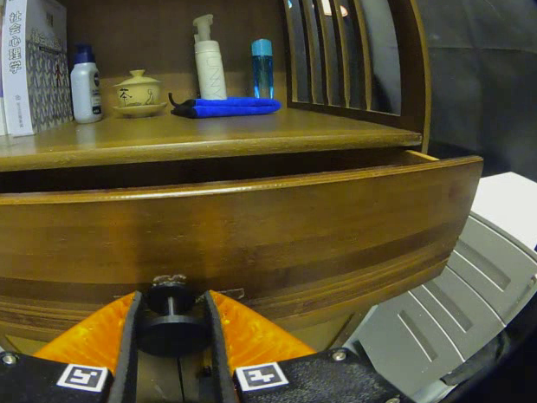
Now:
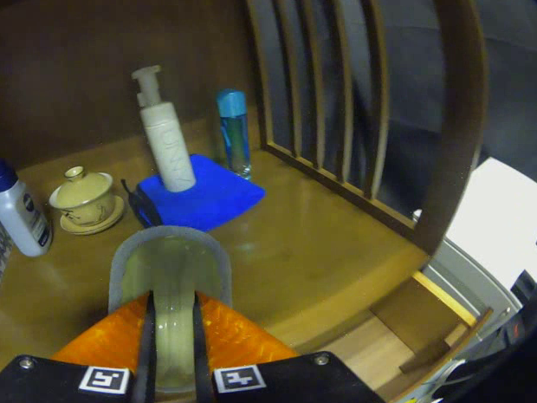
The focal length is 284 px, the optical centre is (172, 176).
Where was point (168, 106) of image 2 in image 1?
[214, 42]
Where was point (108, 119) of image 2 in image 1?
[170, 59]
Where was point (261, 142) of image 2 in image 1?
[288, 99]
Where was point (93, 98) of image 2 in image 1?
[163, 40]
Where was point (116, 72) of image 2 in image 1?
[182, 29]
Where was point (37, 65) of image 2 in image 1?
[128, 12]
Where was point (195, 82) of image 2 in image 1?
[239, 47]
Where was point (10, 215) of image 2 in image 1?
[81, 79]
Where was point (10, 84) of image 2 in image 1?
[105, 21]
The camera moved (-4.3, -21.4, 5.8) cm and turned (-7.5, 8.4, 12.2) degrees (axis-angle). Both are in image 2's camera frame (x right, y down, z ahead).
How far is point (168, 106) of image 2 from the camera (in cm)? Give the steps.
In image 1: (214, 42)
Lens distortion: too large to triangulate
Estimated depth: about 33.3 cm
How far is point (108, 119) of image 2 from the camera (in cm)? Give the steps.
In image 1: (170, 59)
Lens distortion: too large to triangulate
Estimated depth: about 39.2 cm
